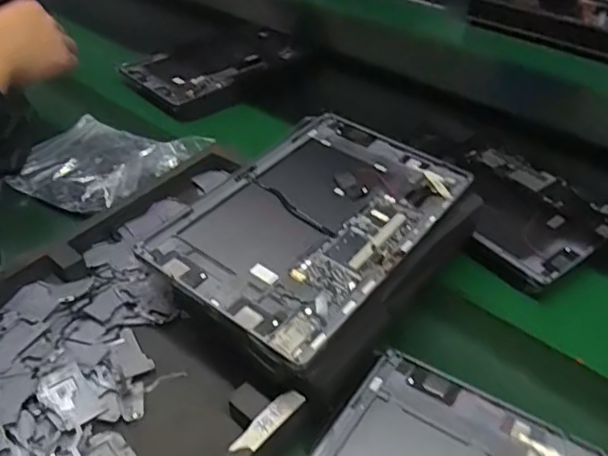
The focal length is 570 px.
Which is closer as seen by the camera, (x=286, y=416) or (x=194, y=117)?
(x=286, y=416)

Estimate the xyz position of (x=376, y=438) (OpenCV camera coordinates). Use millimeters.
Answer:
(51, 146, 397)

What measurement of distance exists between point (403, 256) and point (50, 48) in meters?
0.36

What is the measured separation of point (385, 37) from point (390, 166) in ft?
3.08

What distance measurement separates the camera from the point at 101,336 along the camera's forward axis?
1.528 feet

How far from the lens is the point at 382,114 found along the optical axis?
1025 mm

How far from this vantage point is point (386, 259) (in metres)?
0.44

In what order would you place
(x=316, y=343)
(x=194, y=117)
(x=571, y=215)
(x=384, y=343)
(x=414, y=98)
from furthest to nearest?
(x=414, y=98) → (x=194, y=117) → (x=571, y=215) → (x=384, y=343) → (x=316, y=343)

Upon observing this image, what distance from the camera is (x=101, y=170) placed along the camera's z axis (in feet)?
2.08

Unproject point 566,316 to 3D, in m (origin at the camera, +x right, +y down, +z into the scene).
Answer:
(0.248, 0.083, 0.538)

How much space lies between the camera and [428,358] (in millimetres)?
456

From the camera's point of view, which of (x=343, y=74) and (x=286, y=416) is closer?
(x=286, y=416)

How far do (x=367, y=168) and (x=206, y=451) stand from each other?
0.27 m

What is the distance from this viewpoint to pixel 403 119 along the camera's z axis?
1.05 m

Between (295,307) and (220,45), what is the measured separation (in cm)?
67.6

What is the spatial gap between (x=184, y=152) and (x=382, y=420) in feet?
1.23

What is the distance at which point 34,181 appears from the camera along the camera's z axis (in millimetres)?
649

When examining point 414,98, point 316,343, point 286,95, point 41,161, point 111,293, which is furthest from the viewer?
point 414,98

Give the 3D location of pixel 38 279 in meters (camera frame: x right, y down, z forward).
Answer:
(-0.239, 0.047, 0.514)

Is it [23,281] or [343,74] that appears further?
[343,74]

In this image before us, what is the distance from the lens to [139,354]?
0.46 metres

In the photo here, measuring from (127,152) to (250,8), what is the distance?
0.87 metres

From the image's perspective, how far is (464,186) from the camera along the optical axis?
0.50m
